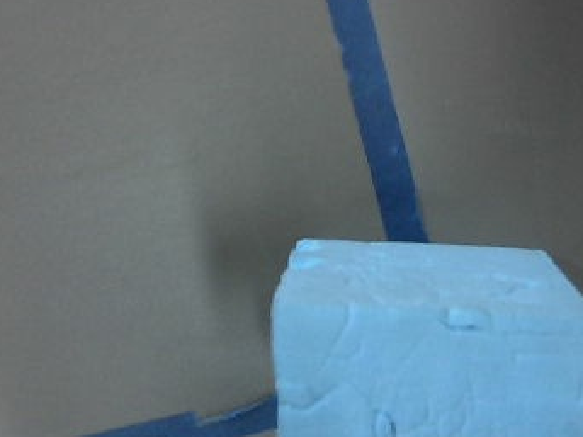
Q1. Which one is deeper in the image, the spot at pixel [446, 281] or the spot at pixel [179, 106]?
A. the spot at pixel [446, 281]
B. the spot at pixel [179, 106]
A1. B

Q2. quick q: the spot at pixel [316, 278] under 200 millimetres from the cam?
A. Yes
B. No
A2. A

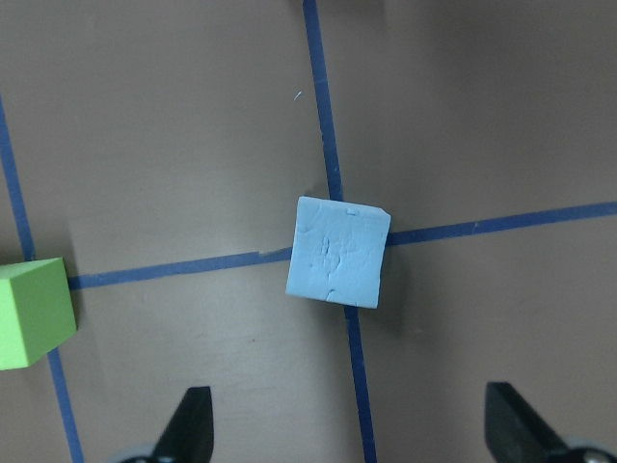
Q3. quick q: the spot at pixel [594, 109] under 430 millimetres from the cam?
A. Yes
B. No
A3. A

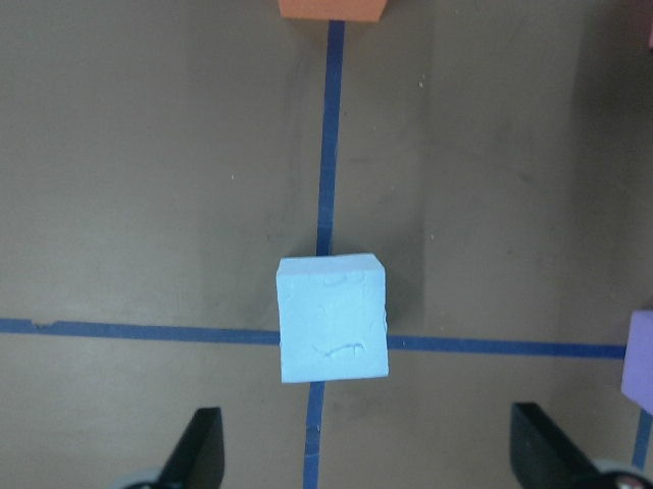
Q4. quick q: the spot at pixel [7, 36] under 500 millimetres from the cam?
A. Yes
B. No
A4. A

